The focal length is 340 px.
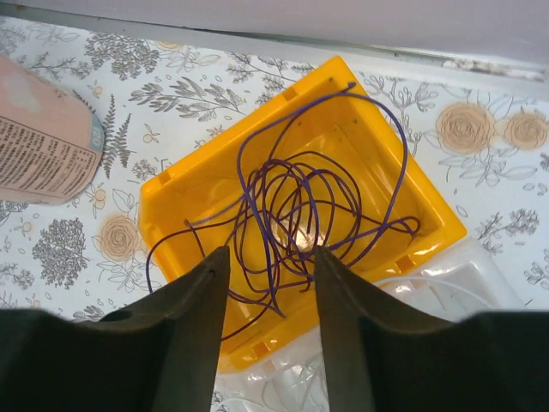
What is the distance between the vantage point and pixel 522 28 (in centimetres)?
22.3

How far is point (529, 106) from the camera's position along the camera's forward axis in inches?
9.41

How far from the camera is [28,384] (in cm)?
3.6

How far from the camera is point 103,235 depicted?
0.967ft

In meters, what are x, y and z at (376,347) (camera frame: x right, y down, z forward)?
(0.019, 0.026, 0.064)

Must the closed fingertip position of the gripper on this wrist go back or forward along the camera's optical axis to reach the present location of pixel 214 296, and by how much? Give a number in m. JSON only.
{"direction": "back", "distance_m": 0.030}

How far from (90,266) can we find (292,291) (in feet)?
0.59

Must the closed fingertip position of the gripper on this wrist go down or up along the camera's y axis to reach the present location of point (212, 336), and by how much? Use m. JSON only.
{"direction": "down", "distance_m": 0.024}

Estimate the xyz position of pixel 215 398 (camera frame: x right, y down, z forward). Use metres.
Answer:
(-0.046, 0.147, 0.260)

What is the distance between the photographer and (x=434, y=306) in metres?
0.17

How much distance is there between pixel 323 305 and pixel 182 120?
221mm

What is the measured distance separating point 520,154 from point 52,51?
1.378 feet

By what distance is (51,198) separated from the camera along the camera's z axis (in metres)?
0.28

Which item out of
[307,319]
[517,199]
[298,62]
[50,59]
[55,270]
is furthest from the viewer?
[50,59]

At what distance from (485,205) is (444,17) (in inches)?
5.29

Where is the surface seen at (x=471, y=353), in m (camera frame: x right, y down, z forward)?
(0.023, 0.017, 0.039)

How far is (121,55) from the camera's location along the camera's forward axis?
0.31 metres

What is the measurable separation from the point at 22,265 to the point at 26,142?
13.8cm

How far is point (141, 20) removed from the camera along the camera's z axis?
1.059ft

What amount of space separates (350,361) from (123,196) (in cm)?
26.3

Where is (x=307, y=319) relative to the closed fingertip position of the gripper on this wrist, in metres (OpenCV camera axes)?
(0.019, 0.039, 0.029)

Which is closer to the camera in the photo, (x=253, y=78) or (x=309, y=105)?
(x=309, y=105)

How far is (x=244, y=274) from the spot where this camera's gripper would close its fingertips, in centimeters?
11.2

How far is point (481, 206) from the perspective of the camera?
238 millimetres

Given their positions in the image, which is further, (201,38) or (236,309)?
(201,38)

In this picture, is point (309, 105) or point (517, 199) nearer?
point (309, 105)

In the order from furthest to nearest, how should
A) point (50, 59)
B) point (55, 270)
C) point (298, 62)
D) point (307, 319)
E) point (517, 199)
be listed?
point (50, 59), point (55, 270), point (298, 62), point (517, 199), point (307, 319)
